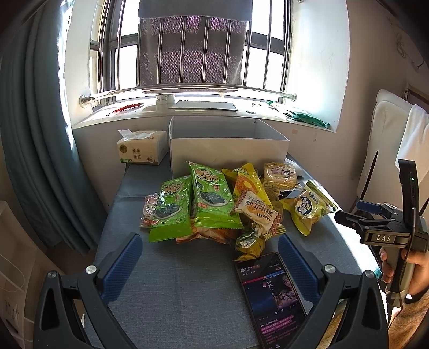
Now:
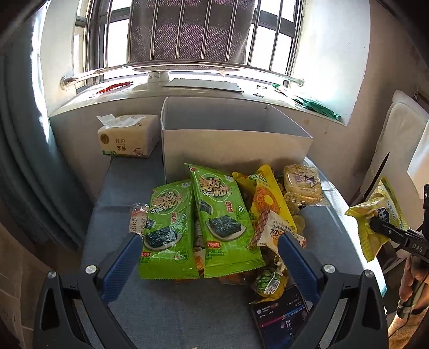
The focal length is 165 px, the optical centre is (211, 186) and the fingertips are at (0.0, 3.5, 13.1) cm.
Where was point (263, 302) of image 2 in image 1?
[244, 260]
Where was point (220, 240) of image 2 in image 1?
[207, 204]
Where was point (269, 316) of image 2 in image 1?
[251, 275]
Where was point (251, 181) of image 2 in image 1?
[235, 173]
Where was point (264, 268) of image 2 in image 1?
[243, 231]
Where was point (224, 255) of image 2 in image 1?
[210, 213]
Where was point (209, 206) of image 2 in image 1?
[201, 184]
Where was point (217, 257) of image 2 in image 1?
[204, 213]
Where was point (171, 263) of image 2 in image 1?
[173, 225]
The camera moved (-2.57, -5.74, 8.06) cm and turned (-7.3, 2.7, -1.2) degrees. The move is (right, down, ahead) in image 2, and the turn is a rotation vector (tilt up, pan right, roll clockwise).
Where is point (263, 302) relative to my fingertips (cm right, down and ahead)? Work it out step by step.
In image 1: (244, 260)
Lens distortion: too large to triangulate
Estimated depth ≈ 16.2 cm
Right of the camera ≈ 6.6 cm
Down from the camera ≈ 14.5 cm
From the fingertips = (right, down, depth) - fingertips = (6.6, 14.5, 16.2) - (0.0, 3.5, 13.1) = (6.6, 11.0, 3.1) cm
Is that point where the fingertips would close? no
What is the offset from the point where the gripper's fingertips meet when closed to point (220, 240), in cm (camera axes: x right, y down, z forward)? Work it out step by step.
In image 1: (207, 204)
Lens distortion: small
With the camera's turn undone = (207, 204) rotated by (7.3, -2.7, 1.2) degrees = (199, 183)
Parallax in y = 183 - 240 = -57 px
Pixels from centre = 183 - 186 = -3 px
Depth = (focal length · move down - pixels from centre · move ahead) / parallax = (165 · (-5.74) - (-3) · 8.06) / (-57) = (-947.1 - (-24.18)) / (-57) = -922.92 / (-57) = 16.2 cm
Right of the camera ≈ 0.9 cm
Down from the camera ≈ 5.5 cm
From the fingertips = (right, down, depth) - fingertips = (0.9, 5.5, 16.2) - (0.0, 3.5, 13.1) = (0.9, 2.0, 3.1) cm
Is that point where the fingertips would close? no
